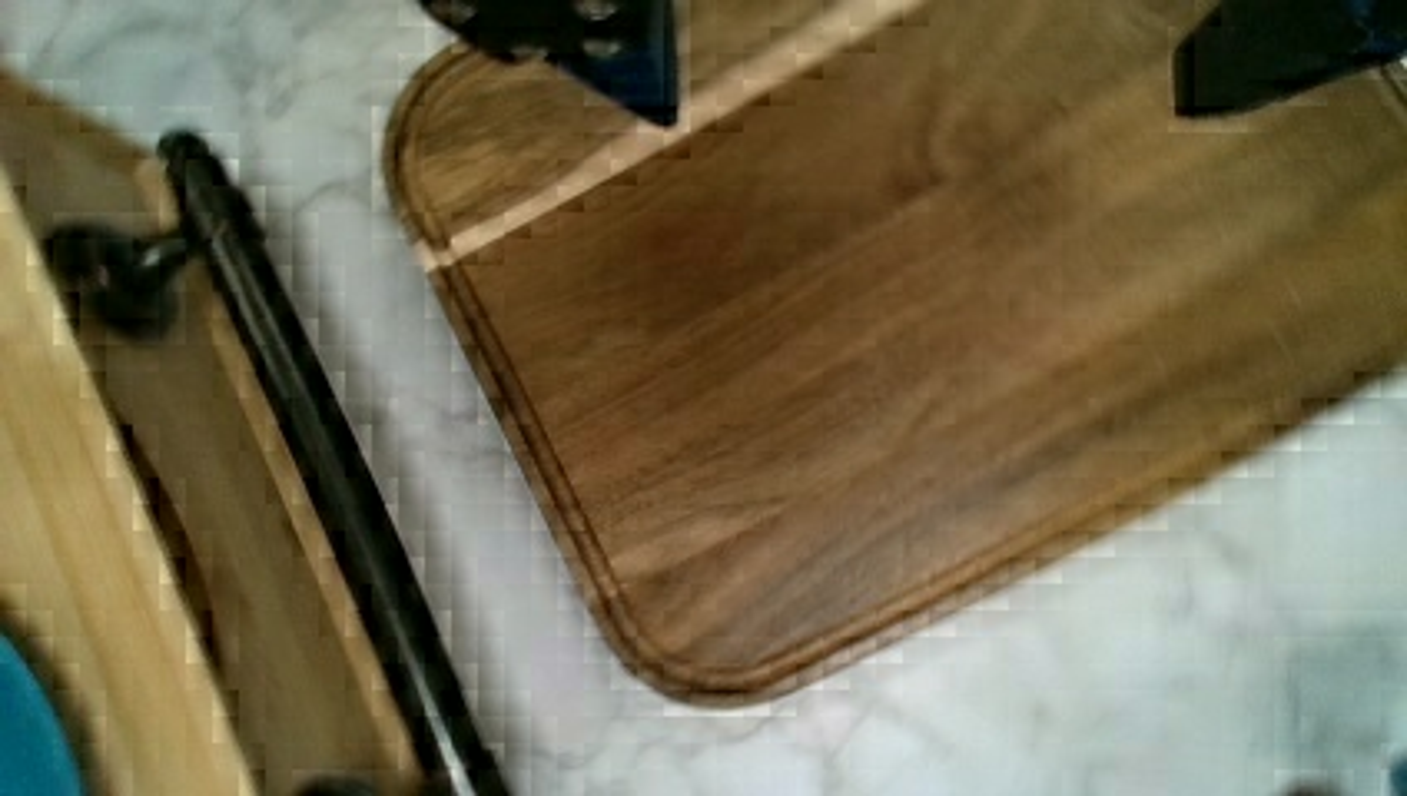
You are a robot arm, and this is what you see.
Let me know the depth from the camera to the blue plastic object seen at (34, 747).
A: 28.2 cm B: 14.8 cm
A
